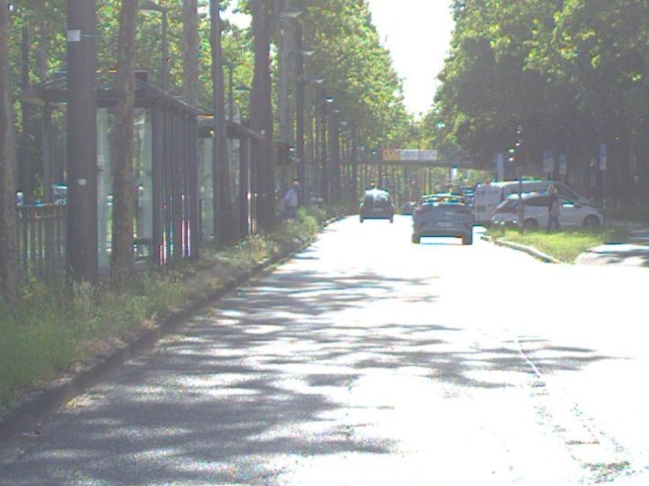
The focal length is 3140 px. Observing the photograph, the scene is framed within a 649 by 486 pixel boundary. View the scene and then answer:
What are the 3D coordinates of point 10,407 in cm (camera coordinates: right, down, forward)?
(-184, 96, 1845)

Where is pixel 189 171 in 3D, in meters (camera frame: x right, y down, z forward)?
(-1.80, -0.95, 41.84)

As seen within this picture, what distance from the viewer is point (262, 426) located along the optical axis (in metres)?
19.6

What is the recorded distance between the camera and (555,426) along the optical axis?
65.4 ft

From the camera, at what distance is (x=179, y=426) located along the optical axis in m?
19.3

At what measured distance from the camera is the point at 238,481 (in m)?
16.0

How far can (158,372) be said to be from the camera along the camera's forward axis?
25.1 meters

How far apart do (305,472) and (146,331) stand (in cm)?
1139

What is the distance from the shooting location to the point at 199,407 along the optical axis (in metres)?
21.2

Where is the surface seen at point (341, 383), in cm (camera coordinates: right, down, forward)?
(13, 107, 2409)

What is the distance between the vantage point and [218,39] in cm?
5141

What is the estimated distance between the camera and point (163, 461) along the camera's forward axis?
17123mm

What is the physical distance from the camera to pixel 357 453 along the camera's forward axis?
1797 centimetres
